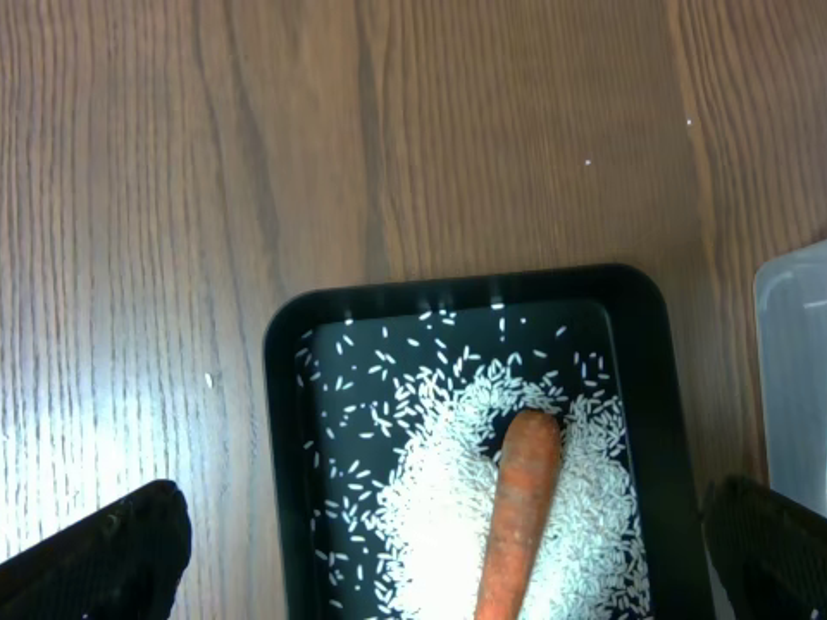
### How far ahead of the fingertips is the carrot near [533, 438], measured along the gripper's pointing direction?
14.0 cm

### How big is the sideways gap from the hand to the carrot, and which way?
Right 4.3 cm

